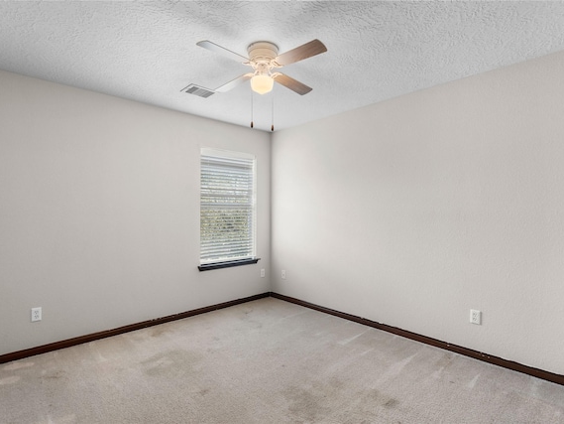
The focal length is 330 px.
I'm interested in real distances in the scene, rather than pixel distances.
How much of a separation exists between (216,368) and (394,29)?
9.23 ft

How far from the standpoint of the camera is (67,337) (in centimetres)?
306

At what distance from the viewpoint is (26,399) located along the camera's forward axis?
221cm

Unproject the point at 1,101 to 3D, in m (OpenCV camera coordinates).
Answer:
(-2.36, -0.92, 2.72)

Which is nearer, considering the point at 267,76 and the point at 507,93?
the point at 267,76

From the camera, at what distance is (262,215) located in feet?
15.8

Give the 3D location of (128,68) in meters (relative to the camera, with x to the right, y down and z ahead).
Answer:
(-1.27, -1.19, 2.70)

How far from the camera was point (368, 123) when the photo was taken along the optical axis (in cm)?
372

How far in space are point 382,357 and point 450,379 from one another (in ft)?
1.79

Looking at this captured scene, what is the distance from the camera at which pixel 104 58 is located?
2.53 m

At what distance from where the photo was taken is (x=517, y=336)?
2.70 meters

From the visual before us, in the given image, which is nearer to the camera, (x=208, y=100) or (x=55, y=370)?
(x=55, y=370)

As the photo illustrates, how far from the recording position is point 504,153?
9.12 feet

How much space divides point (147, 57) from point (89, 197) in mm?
1520

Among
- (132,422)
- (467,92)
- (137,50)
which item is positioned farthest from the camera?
(467,92)

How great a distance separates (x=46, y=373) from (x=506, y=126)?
4.18m

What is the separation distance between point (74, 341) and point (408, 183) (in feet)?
11.8

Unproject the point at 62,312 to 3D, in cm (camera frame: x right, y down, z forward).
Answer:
(-204, 93, 304)

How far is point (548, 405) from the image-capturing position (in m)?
2.23

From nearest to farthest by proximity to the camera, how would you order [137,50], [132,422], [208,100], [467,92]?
[132,422]
[137,50]
[467,92]
[208,100]

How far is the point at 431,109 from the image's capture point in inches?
127

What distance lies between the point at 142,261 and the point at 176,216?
64 cm

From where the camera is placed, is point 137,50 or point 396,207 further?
point 396,207
